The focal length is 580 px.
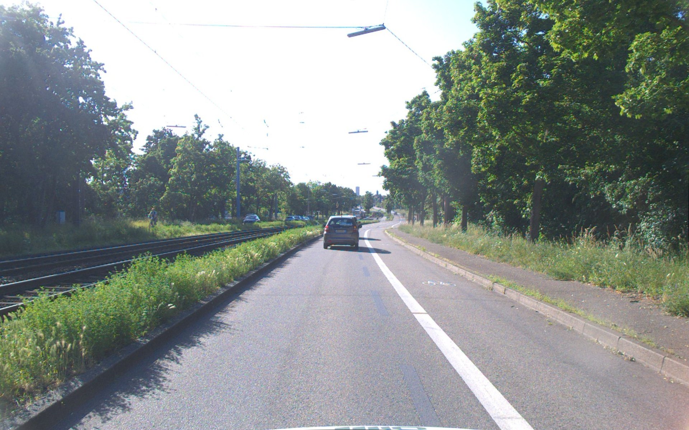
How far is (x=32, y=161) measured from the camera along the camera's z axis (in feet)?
100

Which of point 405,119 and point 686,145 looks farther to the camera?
point 405,119

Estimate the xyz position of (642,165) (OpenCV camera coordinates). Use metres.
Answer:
(9.47, -1.42, 18.75)

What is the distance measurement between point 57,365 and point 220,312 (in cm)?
431

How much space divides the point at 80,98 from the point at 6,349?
1219 inches

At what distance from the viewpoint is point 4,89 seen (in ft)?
84.1

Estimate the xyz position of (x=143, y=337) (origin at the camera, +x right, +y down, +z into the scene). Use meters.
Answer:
(-2.29, 1.33, 6.42)

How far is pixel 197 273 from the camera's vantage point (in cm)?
877

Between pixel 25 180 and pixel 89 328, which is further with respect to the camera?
pixel 25 180

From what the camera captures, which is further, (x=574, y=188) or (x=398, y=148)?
(x=398, y=148)

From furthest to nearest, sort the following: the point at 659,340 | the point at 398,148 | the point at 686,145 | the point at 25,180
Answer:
the point at 398,148 → the point at 25,180 → the point at 686,145 → the point at 659,340

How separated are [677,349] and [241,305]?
6.34 m

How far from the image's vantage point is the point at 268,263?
1648 cm

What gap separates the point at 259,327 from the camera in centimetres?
781

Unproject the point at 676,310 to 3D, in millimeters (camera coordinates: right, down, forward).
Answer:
(4898, 1422, 8695)

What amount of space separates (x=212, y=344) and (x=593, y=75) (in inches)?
577

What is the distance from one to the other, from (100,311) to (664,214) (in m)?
18.9

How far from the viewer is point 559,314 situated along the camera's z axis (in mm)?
9198

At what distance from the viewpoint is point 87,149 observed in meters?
30.8

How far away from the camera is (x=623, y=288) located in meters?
11.3

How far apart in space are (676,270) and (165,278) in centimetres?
935

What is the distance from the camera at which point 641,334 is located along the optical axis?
23.4 feet

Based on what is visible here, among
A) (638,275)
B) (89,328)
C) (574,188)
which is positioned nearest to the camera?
(89,328)
